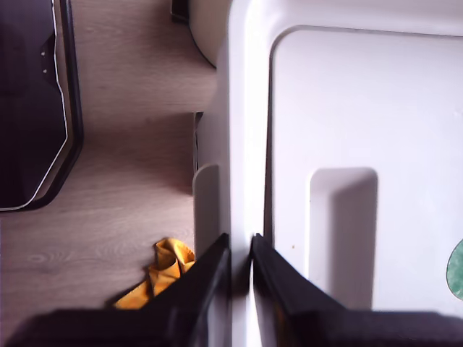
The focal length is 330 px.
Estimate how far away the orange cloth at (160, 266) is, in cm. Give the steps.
True size ≈ 21.9 cm
Edge pixels: (114, 305), (185, 245)
Size in pixels = √((185 − 114)² + (305 − 245)²) = 93 px
Depth = focal length × true size ÷ size in pixels = 330 × 21.9 ÷ 93 = 77.7 cm
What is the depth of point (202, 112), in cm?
77.4
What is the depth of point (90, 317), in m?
0.056
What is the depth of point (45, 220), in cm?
75.5
